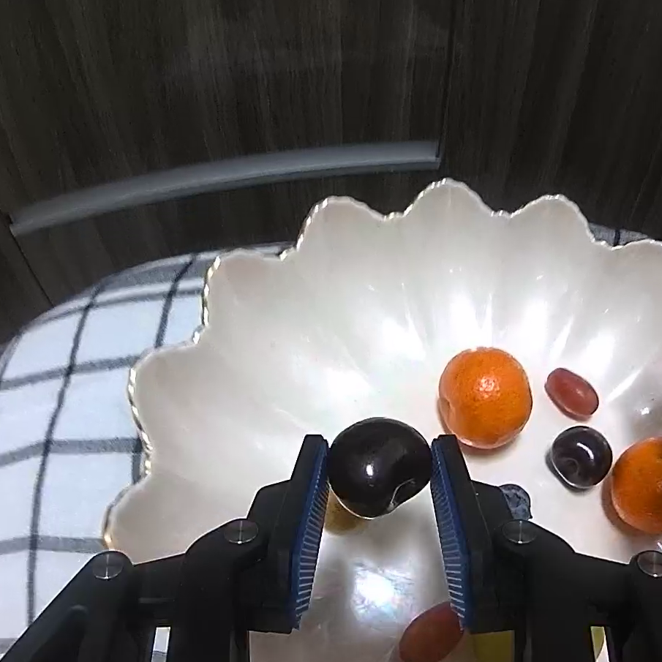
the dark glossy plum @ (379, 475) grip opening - 3 cm
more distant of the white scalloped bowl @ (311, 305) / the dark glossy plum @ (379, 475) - the white scalloped bowl
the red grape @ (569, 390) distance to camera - 21 cm
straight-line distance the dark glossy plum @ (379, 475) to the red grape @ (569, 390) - 13 cm
